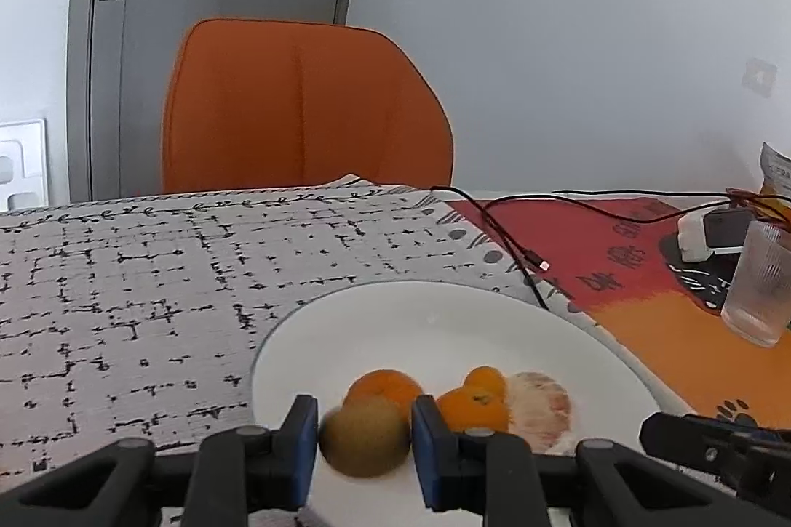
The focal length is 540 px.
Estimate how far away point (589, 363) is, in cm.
29.1
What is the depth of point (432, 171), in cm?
84.3
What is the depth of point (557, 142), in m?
1.014
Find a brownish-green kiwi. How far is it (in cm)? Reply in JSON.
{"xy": [362, 435], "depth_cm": 13.0}
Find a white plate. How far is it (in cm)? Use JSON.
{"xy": [427, 331], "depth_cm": 31.2}
